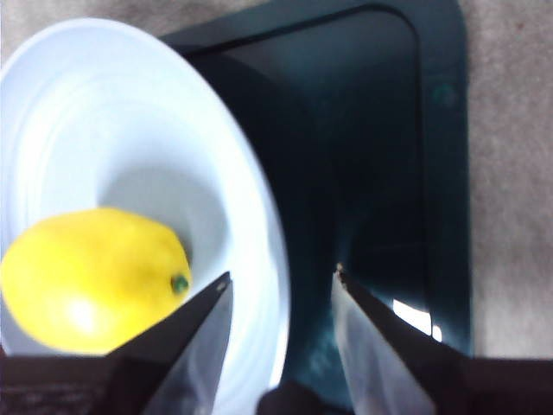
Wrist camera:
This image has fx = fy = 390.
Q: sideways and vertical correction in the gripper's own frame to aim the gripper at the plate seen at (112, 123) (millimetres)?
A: left: 79 mm, then up: 43 mm
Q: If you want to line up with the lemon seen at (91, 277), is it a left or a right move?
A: left
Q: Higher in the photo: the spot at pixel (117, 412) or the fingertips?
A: the fingertips
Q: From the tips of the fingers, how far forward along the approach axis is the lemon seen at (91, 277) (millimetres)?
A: 8 mm
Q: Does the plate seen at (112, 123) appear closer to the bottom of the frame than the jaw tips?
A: no
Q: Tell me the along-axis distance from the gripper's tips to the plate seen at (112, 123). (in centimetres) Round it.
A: 8 cm
